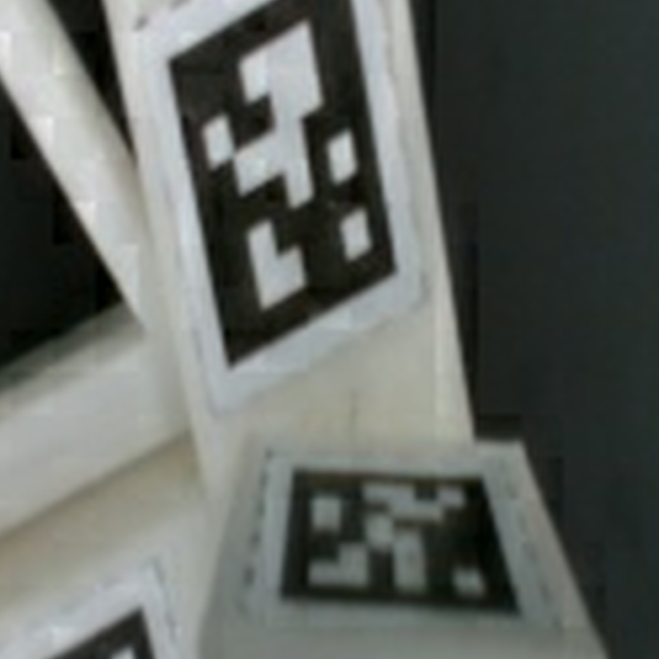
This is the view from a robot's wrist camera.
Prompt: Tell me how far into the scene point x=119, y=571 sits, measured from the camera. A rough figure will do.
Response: Approximately 4 in.

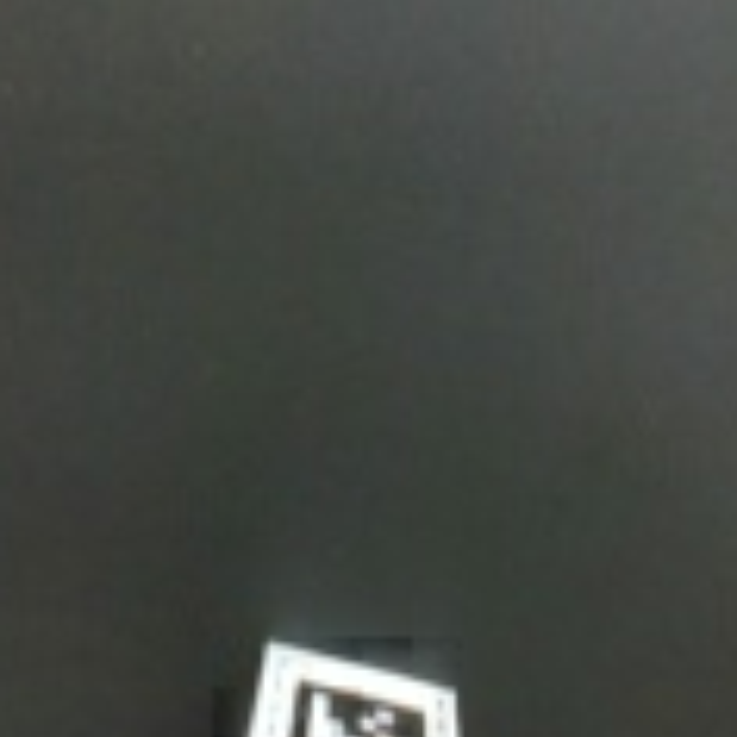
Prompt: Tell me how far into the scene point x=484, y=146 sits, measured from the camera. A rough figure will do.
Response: Approximately 6 in.

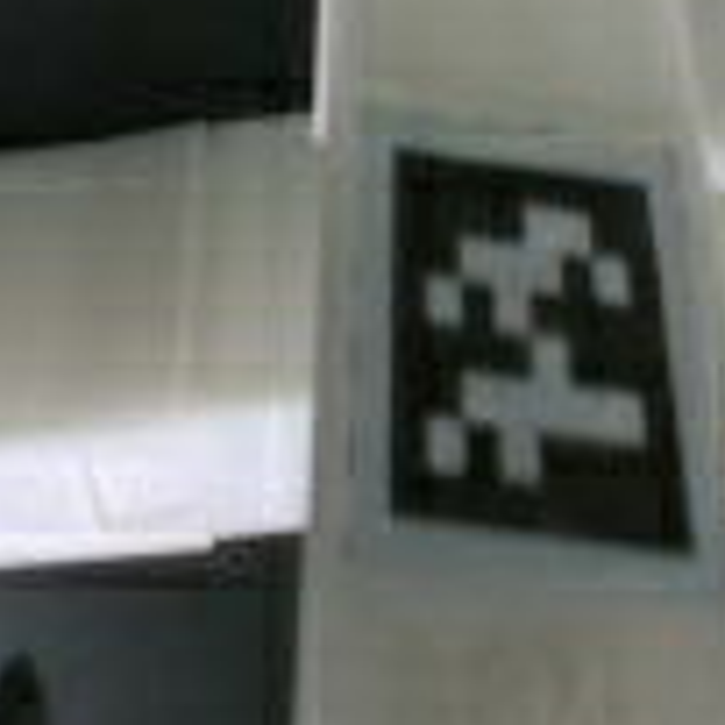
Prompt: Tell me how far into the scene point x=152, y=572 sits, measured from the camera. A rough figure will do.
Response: Approximately 10 in.

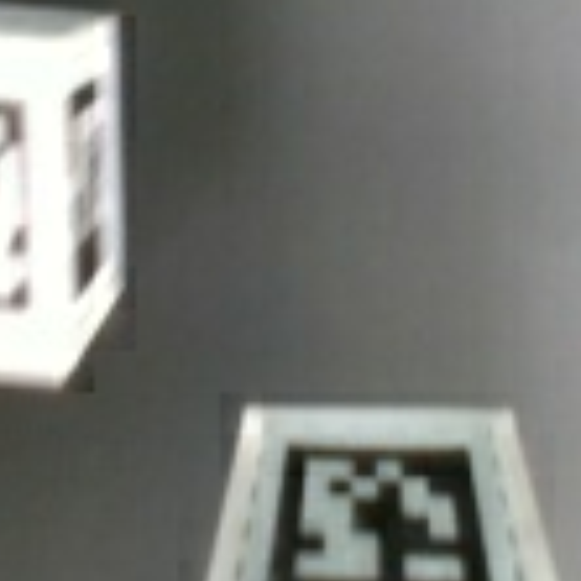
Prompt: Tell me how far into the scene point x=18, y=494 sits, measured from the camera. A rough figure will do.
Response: Approximately 7 in.

